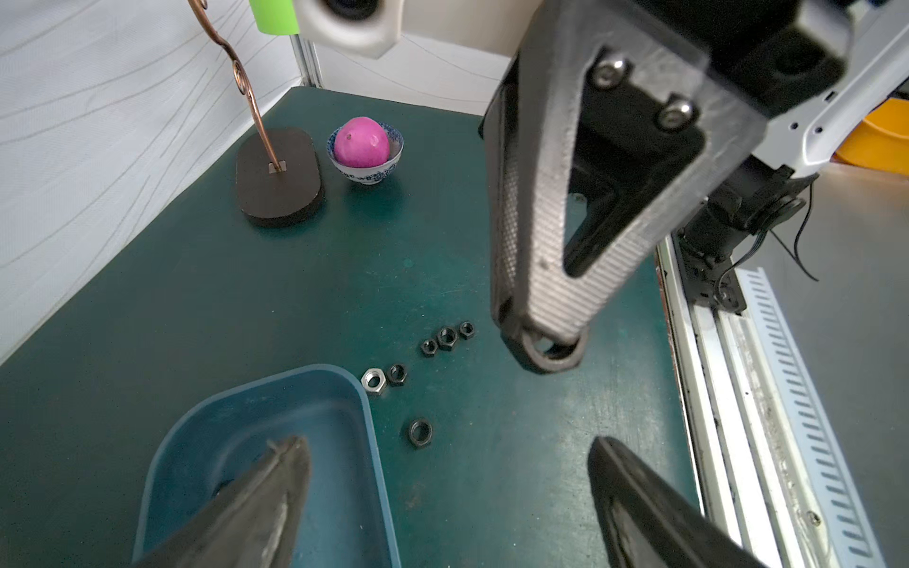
1. In terms of width, is the magenta ball larger than 20 cm?
No
2. Down or up: in the picture, where is the black nut at (x=446, y=336) compared with the magenta ball?
Down
3. To get the silver nut at (x=374, y=381) onto the magenta ball, is the required image direction down or up?
Up
